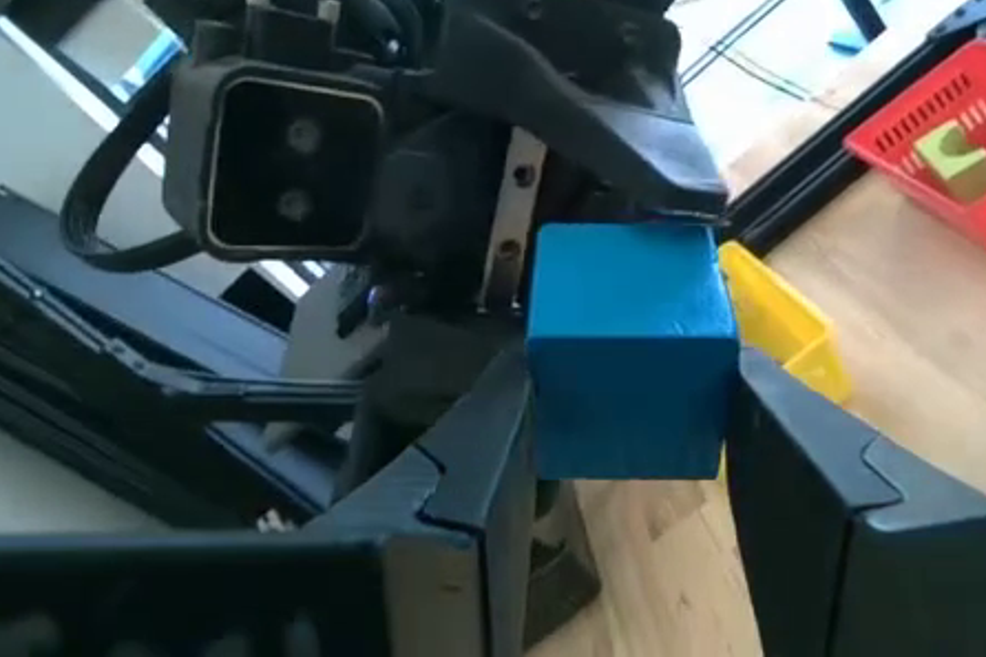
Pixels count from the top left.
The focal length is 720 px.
Operator: What width must the gripper clear to close on the blue cube?
A. 2.5 inches
B. 1.1 inches
Robot: B.
Operator: How long is it, the blue cube?
A. 0.4 inches
B. 3.5 inches
C. 1.6 inches
D. 0.8 inches
Robot: C.
Operator: Tell me the distance from the viewpoint to the blue cube.
A. 2.8 inches
B. 5.5 inches
C. 2.0 inches
D. 3.9 inches
Robot: D.
